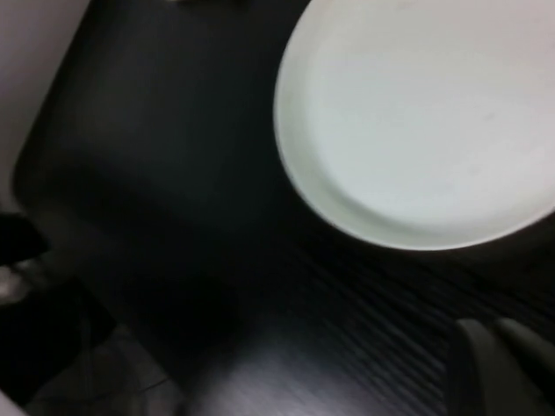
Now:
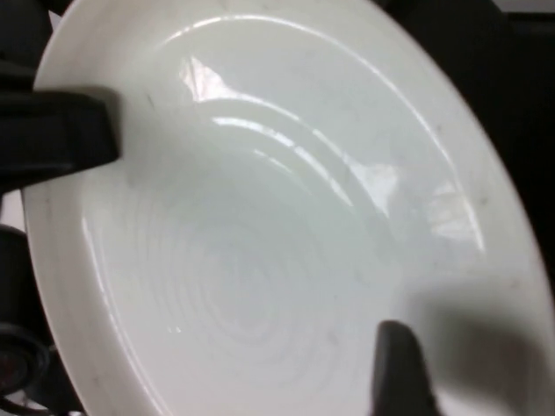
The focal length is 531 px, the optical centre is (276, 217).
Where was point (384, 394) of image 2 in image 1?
on the gripper
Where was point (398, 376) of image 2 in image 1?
on the gripper
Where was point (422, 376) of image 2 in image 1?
on the gripper
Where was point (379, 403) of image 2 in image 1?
on the gripper
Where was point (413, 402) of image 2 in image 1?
on the gripper
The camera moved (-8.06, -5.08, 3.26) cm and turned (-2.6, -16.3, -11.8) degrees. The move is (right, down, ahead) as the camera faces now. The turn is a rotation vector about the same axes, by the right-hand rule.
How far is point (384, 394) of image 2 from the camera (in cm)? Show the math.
In image 1: it moves with the camera, so can't triangulate
Depth by eye: about 8.4 cm
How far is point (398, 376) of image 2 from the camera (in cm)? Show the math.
In image 1: it moves with the camera, so can't triangulate
Depth by eye: about 8.9 cm
